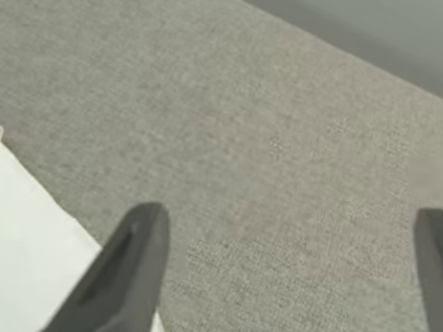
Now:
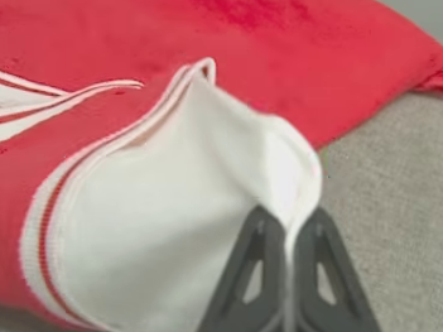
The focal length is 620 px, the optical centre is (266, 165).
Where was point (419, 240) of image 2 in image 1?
[178, 211]
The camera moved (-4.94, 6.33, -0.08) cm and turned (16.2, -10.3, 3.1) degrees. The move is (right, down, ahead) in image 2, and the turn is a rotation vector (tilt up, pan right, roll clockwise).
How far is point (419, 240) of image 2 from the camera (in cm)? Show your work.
Same point in image 1: (178, 211)
Lens distortion: small
Corrected for the turn = (178, 211) rotated by (-16.2, 10.3, -3.1) degrees = (296, 397)
Parallax in y = 397 - 240 = 157 px
Pixels from centre = 397 - 165 = 232 px
Depth = (focal length × move down - pixels from centre × move ahead) / parallax = (620 × 6.33 - 232 × (-0.08)) / 157 = (3924.6 - (-18.56)) / 157 = 3943.16 / 157 = 25.1 cm
